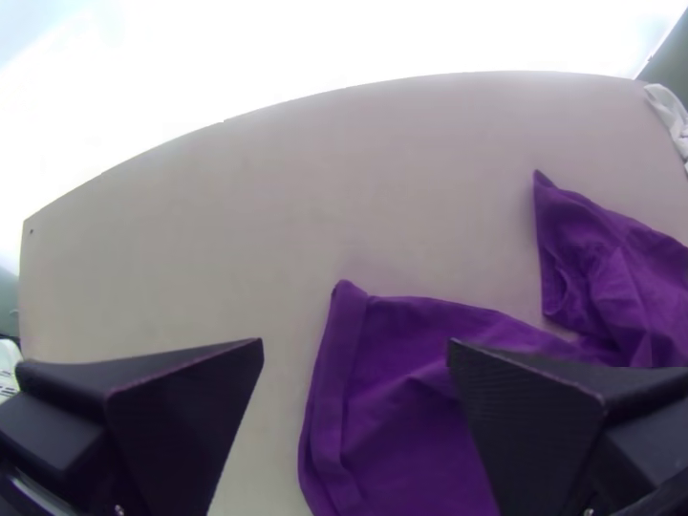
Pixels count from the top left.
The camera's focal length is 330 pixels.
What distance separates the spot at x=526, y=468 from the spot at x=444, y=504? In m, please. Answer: 0.186 m
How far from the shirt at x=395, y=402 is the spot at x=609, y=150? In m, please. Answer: 0.428 m
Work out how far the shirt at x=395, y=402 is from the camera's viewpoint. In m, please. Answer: 0.214 m
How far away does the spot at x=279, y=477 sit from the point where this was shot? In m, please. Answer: 0.199 m
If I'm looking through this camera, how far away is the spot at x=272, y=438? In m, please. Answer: 0.209 m
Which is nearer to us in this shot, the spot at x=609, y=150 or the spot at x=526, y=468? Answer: the spot at x=526, y=468
